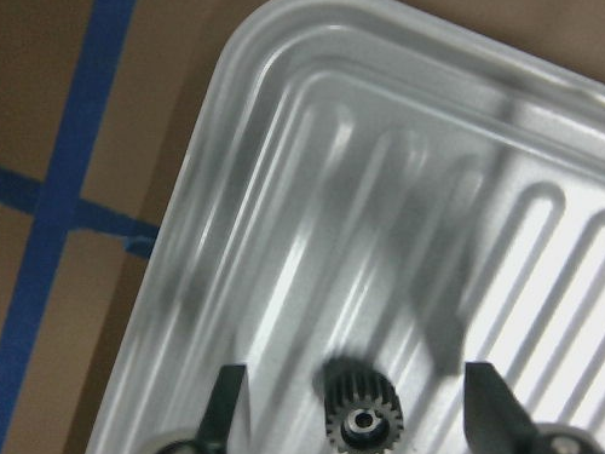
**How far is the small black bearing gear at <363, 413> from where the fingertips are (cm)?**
Distance is 0.6 centimetres.

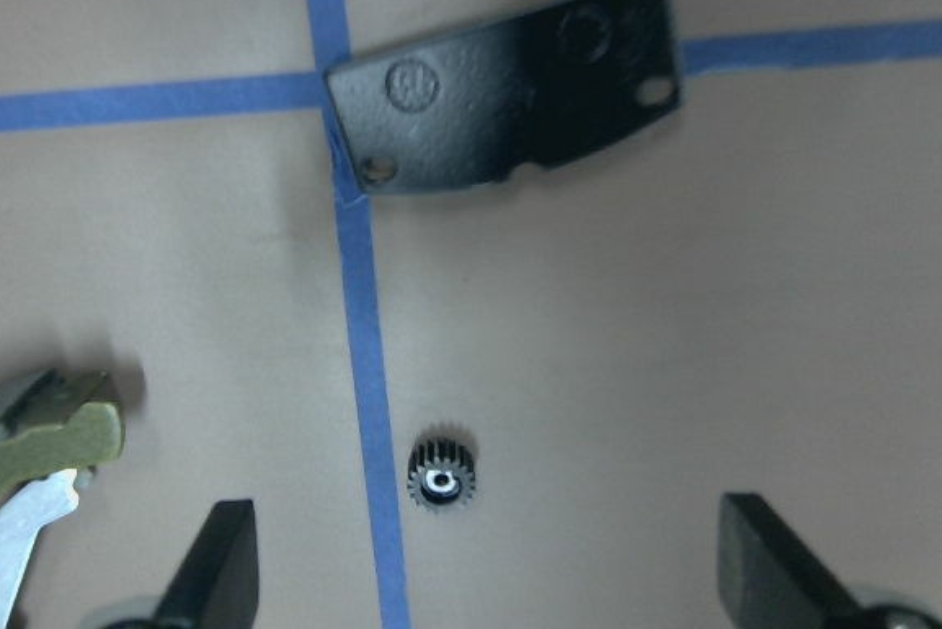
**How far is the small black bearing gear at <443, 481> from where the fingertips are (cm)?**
Distance is 9.9 centimetres.

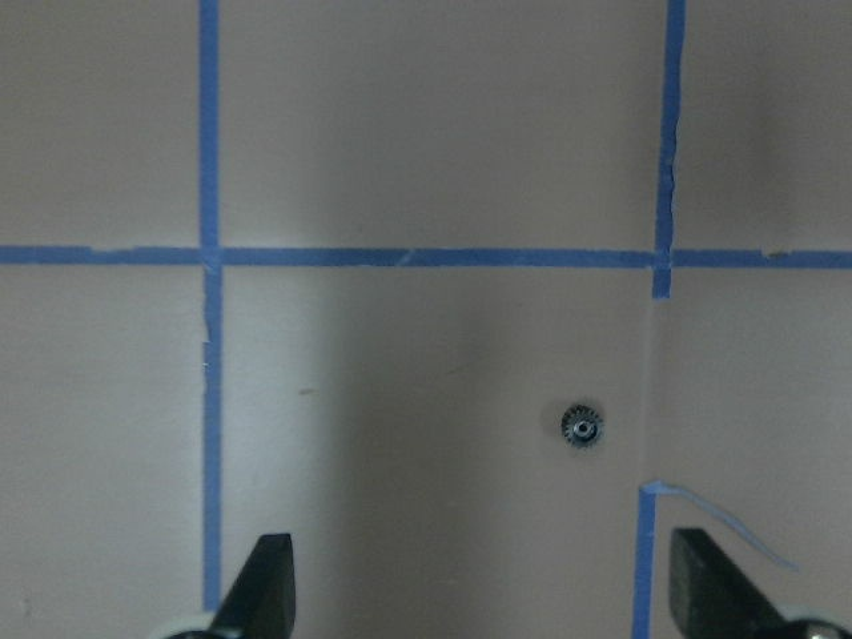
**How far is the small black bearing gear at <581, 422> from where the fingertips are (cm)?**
Distance is 21.0 centimetres.

